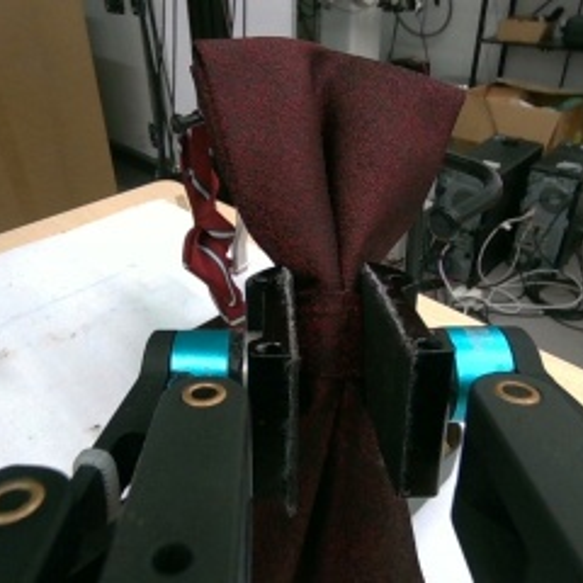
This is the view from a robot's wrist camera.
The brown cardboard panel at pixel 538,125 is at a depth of 2108 millimetres.
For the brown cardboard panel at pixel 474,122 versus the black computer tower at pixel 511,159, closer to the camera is the black computer tower.
